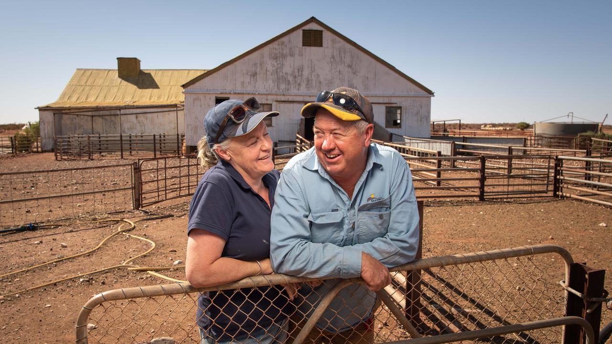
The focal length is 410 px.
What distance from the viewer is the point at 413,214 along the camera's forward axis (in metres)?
2.05

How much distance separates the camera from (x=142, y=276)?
554 cm

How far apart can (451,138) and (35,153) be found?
83.4 feet

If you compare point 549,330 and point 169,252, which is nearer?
point 549,330

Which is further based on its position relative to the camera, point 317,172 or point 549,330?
point 549,330

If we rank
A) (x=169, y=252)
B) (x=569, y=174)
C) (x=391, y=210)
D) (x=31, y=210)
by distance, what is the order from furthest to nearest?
1. (x=569, y=174)
2. (x=31, y=210)
3. (x=169, y=252)
4. (x=391, y=210)

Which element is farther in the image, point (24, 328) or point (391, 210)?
point (24, 328)

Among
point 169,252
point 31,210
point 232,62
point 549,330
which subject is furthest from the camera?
point 232,62

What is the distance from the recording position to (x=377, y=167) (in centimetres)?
213

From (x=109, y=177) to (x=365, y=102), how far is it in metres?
14.2

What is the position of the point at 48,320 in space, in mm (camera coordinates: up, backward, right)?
(-1583, -4363, -2745)

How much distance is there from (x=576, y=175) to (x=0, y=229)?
15475 millimetres

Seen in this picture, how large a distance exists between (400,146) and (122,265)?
1020 centimetres

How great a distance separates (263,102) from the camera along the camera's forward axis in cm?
2245

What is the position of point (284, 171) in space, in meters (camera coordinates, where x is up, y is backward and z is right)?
(0.00, -2.08, -0.11)

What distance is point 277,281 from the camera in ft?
6.25

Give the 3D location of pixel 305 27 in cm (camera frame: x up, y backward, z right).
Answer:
(789, -2241, -1)

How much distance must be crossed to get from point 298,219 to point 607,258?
620 cm

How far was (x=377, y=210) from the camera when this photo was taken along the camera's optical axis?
6.72 ft

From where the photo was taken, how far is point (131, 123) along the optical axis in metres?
26.1

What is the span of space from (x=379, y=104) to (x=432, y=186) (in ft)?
39.3

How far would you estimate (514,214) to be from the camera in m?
8.97

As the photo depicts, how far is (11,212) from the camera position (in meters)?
9.66
